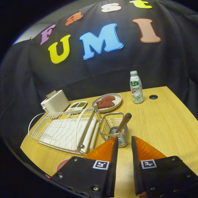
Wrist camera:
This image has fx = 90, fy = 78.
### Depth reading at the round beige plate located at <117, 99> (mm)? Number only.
569

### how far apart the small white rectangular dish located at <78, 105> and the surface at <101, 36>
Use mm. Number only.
619

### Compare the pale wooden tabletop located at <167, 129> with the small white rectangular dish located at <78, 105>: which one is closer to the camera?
pale wooden tabletop

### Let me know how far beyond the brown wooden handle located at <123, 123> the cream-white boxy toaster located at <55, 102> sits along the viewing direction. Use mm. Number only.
451

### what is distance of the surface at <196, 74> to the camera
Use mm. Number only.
333

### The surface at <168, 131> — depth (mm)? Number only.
217

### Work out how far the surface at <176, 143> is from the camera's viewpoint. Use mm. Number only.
158

